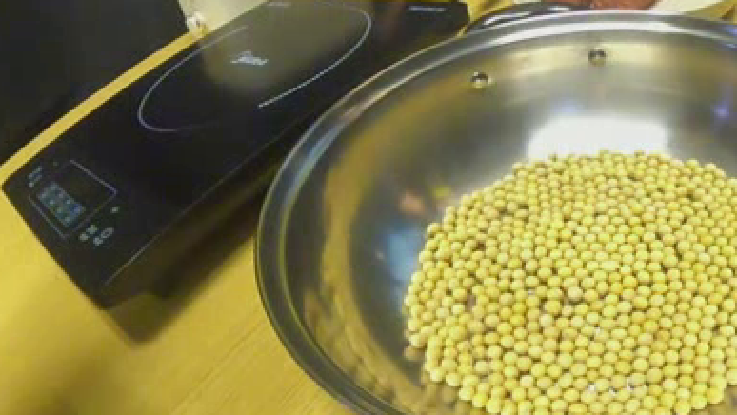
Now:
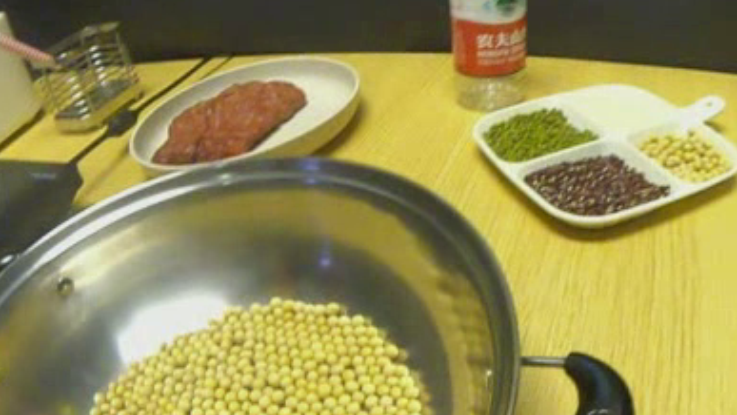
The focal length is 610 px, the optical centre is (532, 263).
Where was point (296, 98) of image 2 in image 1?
out of view
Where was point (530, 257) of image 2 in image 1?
out of view
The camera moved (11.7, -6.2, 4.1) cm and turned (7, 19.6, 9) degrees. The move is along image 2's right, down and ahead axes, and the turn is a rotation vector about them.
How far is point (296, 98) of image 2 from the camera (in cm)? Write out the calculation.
Same point in image 1: out of view, so can't triangulate
Depth by eye ≈ 50.0 cm
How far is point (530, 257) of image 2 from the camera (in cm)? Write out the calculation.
Same point in image 1: out of view, so can't triangulate
Depth by eye ≈ 34.3 cm
